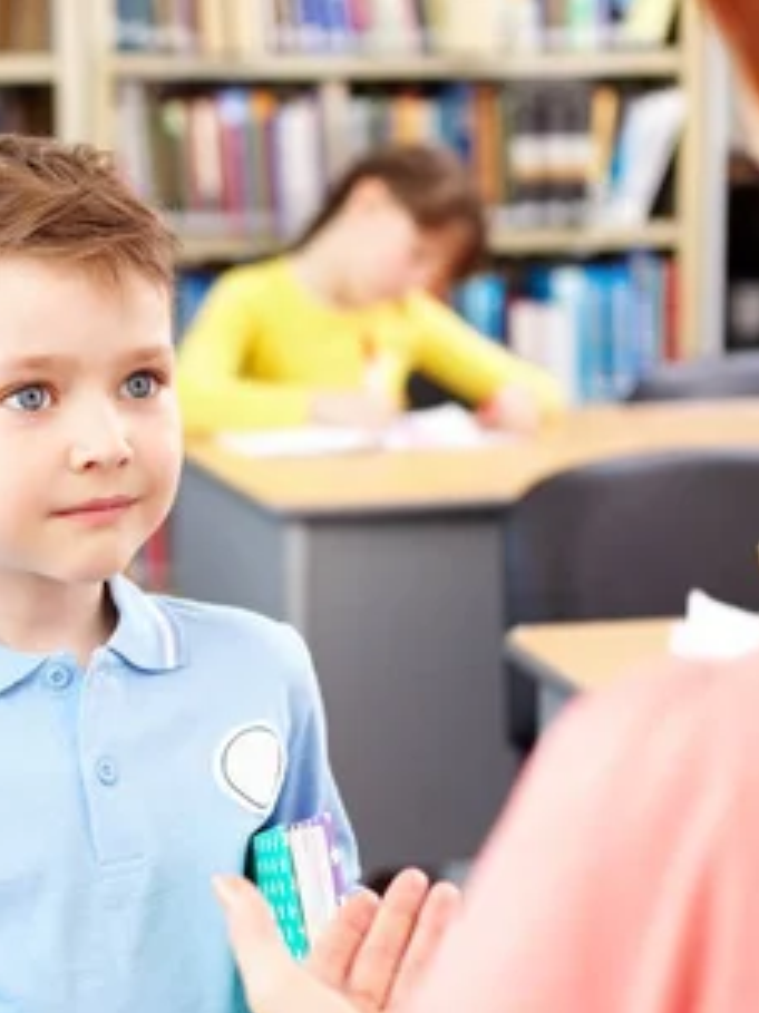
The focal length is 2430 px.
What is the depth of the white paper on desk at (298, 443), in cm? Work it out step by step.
Endpoints: (218, 445), (380, 437)
Real size ≈ 25.9 cm
Size in the image = sqrt((380 - 218)^2 + (445 - 437)^2) = 162 px
Depth = focal length * real size / size in the image = 2430 * 25.9 / 162 = 388.5 cm
